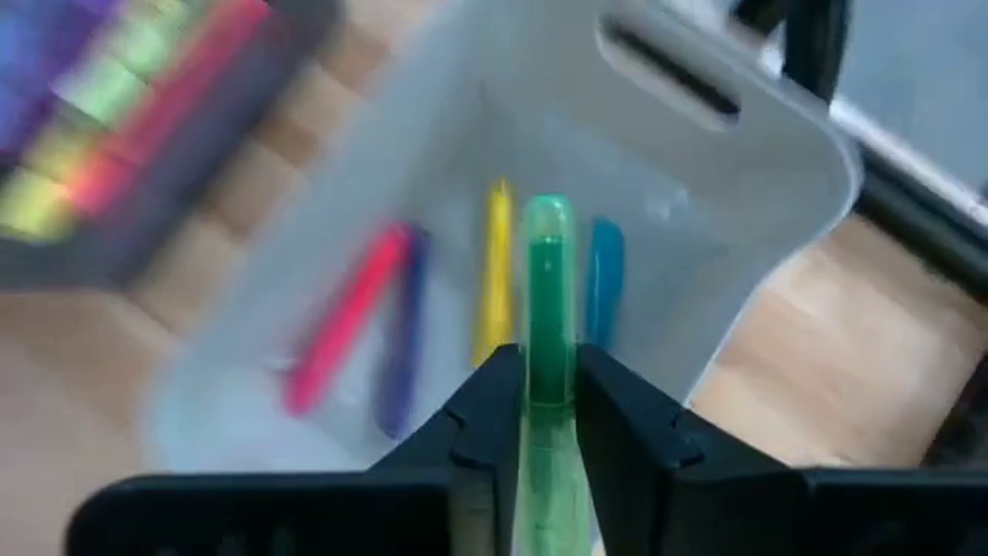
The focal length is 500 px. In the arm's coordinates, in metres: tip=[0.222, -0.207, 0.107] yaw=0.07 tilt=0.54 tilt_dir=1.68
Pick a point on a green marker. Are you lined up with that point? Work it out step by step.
Green marker: at (547, 294)
Going straight down, the gripper lands at: (552, 364)
Offset right in the picture ≈ -0.002 m
Offset up in the picture ≈ 0.012 m
Picture right, in the arm's axes = (cos(yaw), sin(yaw)) = (cos(0.07), sin(0.07)) = (0.998, 0.070)
Picture up, in the arm's axes = (-sin(yaw), cos(yaw)) = (-0.070, 0.998)
Move = offset right * picture right + offset up * picture up = -0.002 * (0.998, 0.070) + 0.012 * (-0.070, 0.998) = (-0.003, 0.012) m
Target = tip + move = (0.222, -0.207) + (-0.003, 0.012) = (0.219, -0.195) m
Length of the move = sqrt((-0.003)^2 + 0.012^2) = 0.012 m
Lined up (within 0.02 m)? 0.012 < 0.02, so yes
